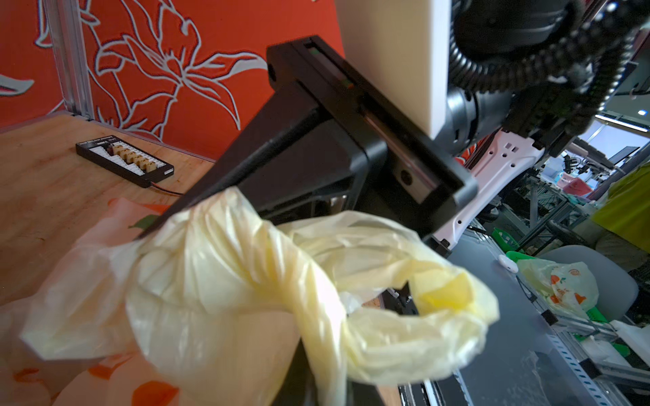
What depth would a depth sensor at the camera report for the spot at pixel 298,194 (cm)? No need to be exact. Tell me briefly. Depth: 9 centimeters.
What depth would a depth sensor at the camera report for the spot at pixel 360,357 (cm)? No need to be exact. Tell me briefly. Depth: 7 centimeters.
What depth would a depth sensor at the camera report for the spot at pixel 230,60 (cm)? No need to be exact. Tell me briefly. Depth: 52 centimeters.
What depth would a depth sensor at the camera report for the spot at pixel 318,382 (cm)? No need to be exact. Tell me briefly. Depth: 7 centimeters.
